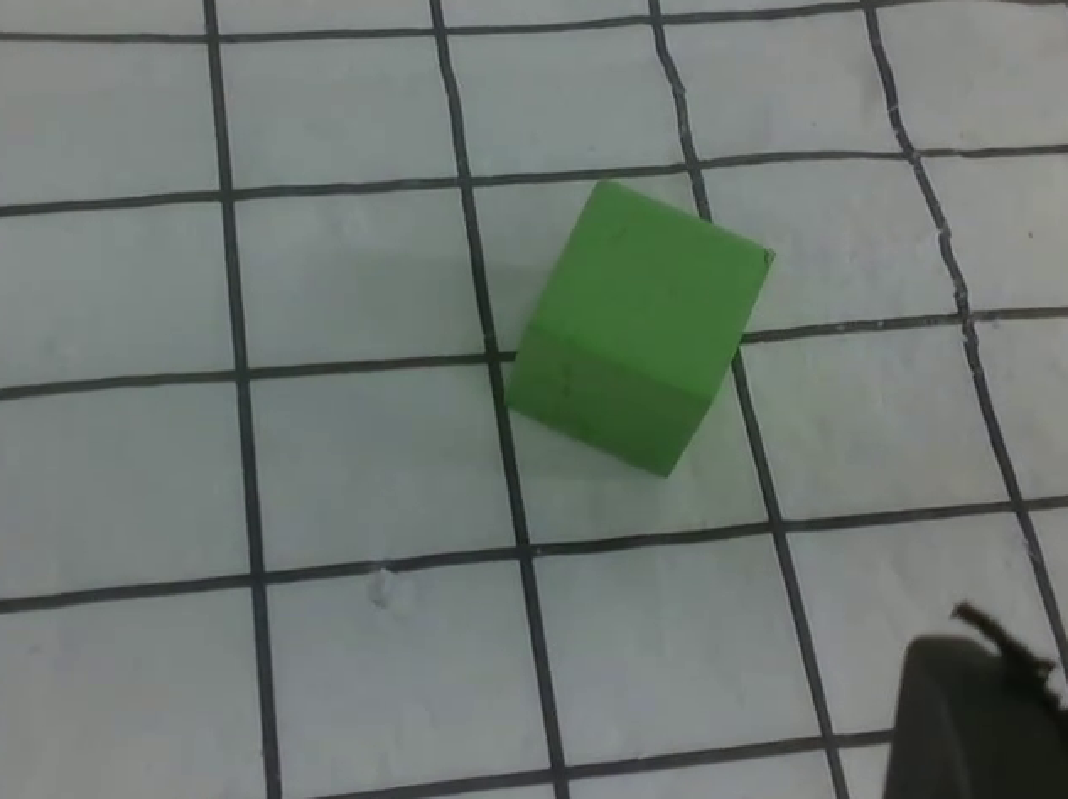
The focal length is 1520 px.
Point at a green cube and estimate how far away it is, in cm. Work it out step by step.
Position in the image: (641, 321)
Opposite edges: (584, 444), (687, 213)
Size in pixels = sqrt((687 - 584)**2 + (444 - 213)**2) = 253 px
Physical size ~ 4.7 cm
Distance = focal length * physical size / size in pixels = 1520 * 4.7 / 253 = 28.2 cm
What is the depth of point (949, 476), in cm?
29.6
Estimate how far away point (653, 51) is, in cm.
33.5
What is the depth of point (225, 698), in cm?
26.3
